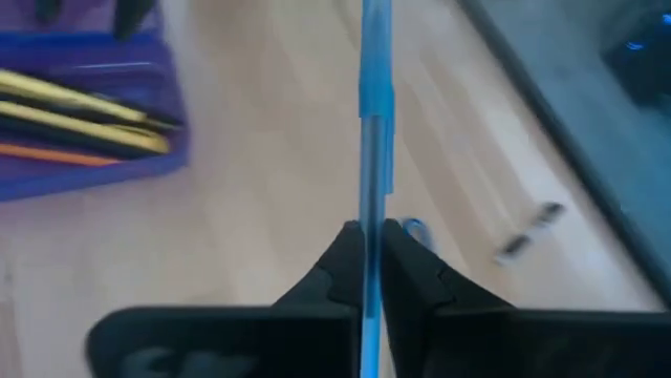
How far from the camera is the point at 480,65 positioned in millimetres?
543

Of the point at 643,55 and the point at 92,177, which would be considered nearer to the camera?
the point at 92,177

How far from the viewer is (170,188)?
0.311 metres

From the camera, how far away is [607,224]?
47.4cm

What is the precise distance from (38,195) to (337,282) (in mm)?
318

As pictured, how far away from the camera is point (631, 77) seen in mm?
2048

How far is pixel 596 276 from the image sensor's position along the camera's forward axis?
426 mm

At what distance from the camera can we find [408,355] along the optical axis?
69mm

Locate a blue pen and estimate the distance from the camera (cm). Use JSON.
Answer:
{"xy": [373, 95], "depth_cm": 10.7}

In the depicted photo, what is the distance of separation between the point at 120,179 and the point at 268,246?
5.53 inches

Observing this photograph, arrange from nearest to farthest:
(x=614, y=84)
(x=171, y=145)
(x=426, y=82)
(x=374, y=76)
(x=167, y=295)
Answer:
(x=374, y=76), (x=167, y=295), (x=171, y=145), (x=426, y=82), (x=614, y=84)

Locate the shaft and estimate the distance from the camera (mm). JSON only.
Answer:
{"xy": [369, 214], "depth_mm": 104}

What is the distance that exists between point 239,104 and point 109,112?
4.82 inches

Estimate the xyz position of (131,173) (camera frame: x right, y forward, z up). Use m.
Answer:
(-0.172, 0.288, 0.013)

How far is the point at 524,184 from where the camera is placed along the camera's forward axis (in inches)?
17.99

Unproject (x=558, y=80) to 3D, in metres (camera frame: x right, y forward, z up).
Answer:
(1.315, 1.973, 0.632)

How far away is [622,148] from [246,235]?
2.274 metres

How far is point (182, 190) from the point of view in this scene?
314mm

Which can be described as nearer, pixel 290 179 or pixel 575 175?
pixel 290 179
